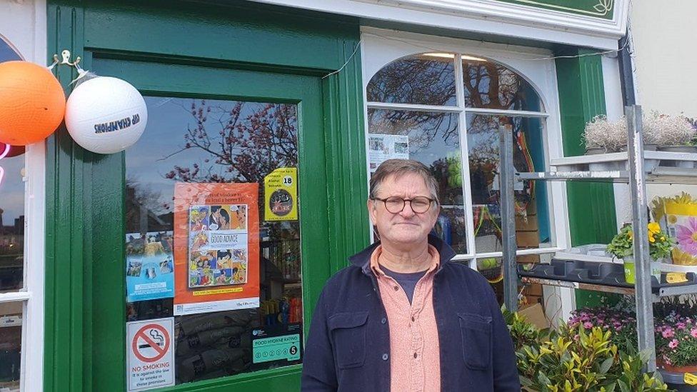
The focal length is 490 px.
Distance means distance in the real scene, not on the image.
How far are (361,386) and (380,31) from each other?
2.02 meters

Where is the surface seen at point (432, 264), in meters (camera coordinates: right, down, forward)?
(0.27, 0.22, 1.57)

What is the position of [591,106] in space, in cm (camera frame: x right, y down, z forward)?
(152, -56, 307)

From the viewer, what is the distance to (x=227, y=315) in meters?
2.43

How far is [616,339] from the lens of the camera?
2396 millimetres

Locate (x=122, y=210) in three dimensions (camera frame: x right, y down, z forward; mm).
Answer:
(-1008, 64, 2195)

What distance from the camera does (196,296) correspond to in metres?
2.37

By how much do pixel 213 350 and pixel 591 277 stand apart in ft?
6.09

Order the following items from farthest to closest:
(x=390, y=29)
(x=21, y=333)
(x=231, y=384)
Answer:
(x=390, y=29), (x=231, y=384), (x=21, y=333)

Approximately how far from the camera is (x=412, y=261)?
1.56 m

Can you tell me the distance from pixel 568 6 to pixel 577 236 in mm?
1387

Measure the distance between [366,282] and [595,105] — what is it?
7.51ft

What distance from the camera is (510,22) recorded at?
2.80 metres

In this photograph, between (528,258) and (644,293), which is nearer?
(644,293)

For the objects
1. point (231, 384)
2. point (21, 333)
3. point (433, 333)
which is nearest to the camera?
point (433, 333)

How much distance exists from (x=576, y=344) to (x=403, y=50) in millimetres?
1784

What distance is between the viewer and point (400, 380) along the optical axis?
1.39 m

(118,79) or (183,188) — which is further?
(183,188)

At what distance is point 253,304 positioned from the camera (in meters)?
2.48

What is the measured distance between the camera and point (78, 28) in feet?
6.90

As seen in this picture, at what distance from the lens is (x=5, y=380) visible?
197cm

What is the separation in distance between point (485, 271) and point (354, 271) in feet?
5.23

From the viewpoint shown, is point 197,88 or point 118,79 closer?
point 118,79
